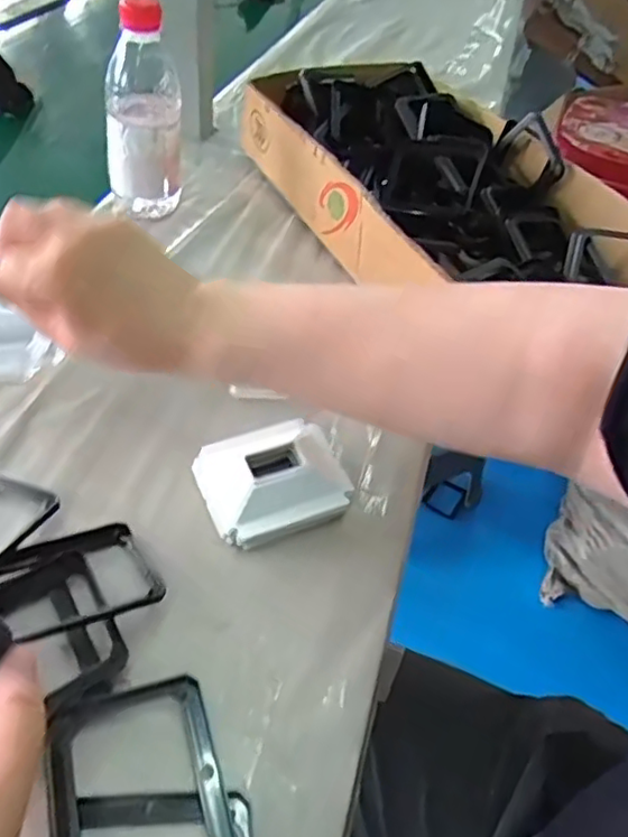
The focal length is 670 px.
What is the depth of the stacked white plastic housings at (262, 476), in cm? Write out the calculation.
Edges: (204, 505), (337, 458)
Real size ≈ 8.1 cm
Size in the image = √((337 − 204)² + (505 − 458)²) = 141 px
Depth = focal length × real size ÷ size in the image = 670 × 8.1 ÷ 141 = 38.5 cm
